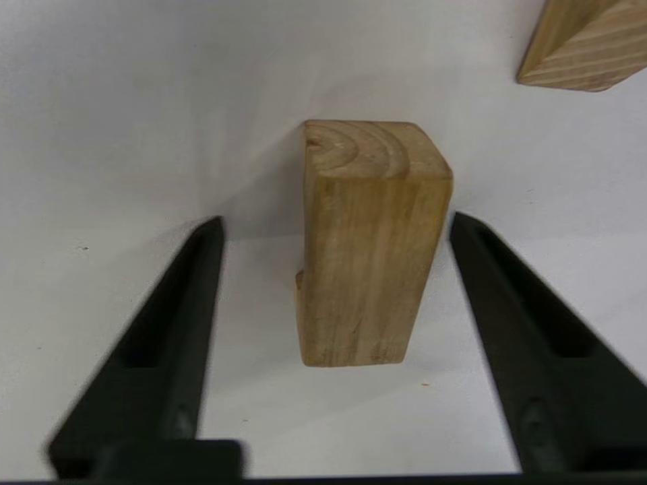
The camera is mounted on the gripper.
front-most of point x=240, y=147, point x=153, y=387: Point x=153, y=387
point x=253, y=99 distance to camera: 10 cm
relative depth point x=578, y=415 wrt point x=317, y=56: -3 cm
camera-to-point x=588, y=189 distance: 13 cm
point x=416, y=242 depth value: 10 cm
